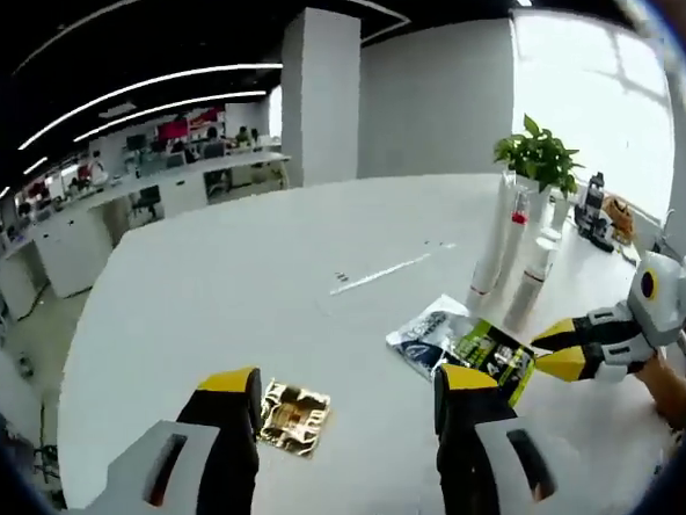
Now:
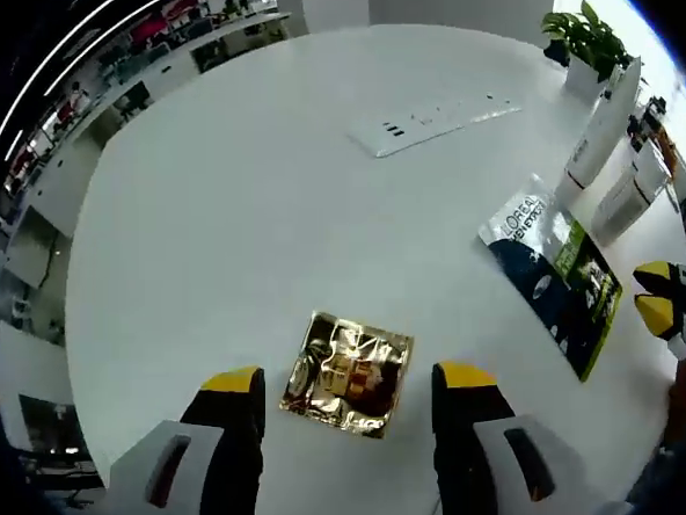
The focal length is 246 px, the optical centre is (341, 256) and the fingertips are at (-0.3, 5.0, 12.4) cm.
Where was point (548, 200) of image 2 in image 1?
[455, 310]
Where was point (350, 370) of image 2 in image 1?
[291, 413]
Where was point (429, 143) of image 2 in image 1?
[366, 285]
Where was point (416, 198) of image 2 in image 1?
[348, 321]
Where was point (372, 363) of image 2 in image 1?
[305, 410]
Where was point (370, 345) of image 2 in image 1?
[304, 398]
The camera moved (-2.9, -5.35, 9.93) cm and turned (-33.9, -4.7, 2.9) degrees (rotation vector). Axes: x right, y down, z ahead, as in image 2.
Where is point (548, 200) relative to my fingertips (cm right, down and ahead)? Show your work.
In image 1: (455, 310)
Lens distortion: too large to triangulate
Depth ~ 17.5 cm
Right of the camera ~ 20.6 cm
Down from the camera ~ -5.6 cm
Offset = (right, down, depth) - fingertips = (20.6, -5.6, 17.5) - (-0.3, 5.0, 12.4) = (20.9, -10.6, 5.1) cm
Between the fingers? no
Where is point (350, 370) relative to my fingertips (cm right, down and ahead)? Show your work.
In image 1: (291, 413)
Lens distortion: too large to triangulate
Depth ~ 13.5 cm
Right of the camera ~ 0.5 cm
Down from the camera ~ 6.8 cm
Offset = (right, down, depth) - fingertips = (0.5, 6.8, 13.5) - (-0.3, 5.0, 12.4) = (0.8, 1.8, 1.1) cm
Between the fingers? maybe
